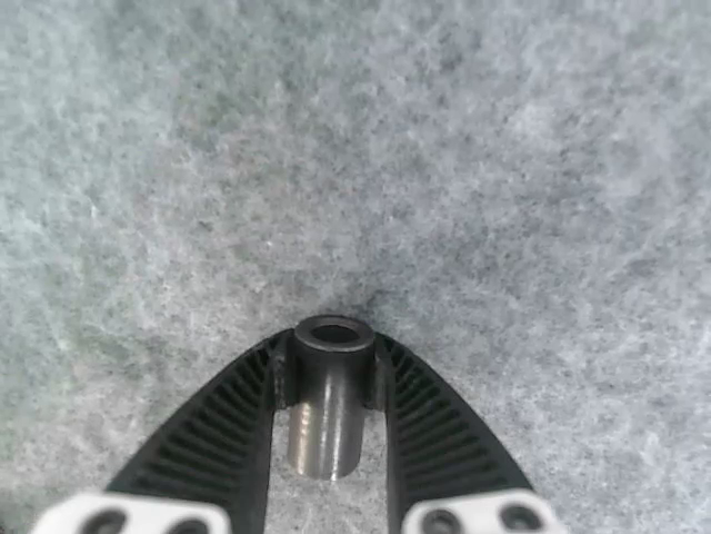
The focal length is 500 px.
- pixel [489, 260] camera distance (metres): 0.115
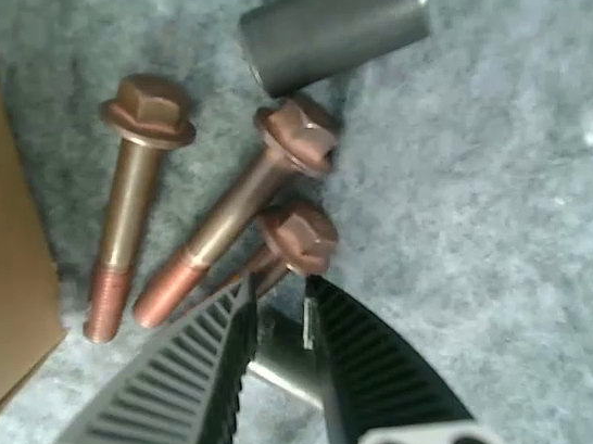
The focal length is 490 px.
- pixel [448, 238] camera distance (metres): 0.133
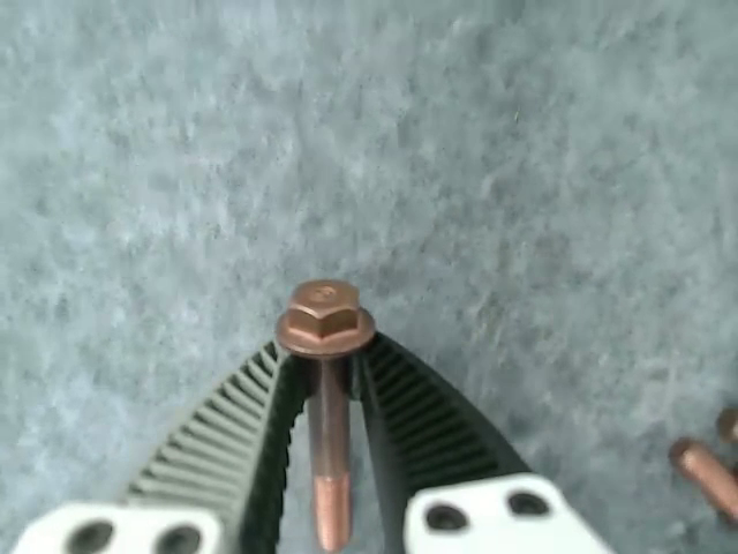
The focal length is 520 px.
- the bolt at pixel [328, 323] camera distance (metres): 0.107
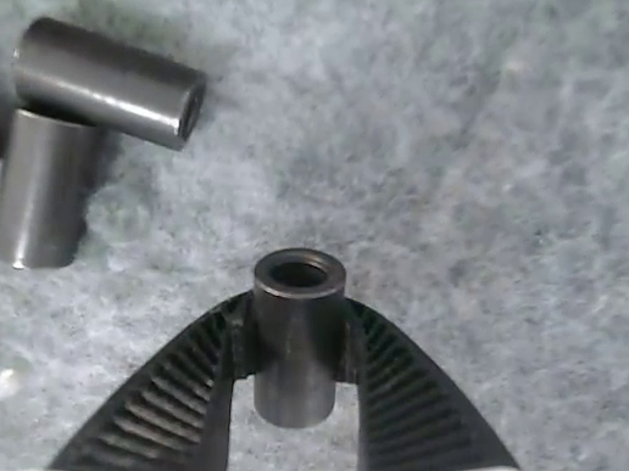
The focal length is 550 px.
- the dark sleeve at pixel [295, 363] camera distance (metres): 0.114
